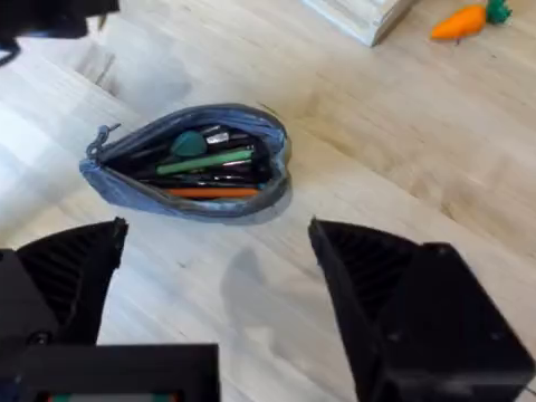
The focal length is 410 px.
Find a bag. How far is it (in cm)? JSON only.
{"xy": [123, 190], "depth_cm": 44.7}
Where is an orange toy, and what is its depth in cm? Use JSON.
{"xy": [470, 18], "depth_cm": 44.1}
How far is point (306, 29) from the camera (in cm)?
49.6
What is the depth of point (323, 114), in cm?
47.9
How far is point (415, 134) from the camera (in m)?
0.457
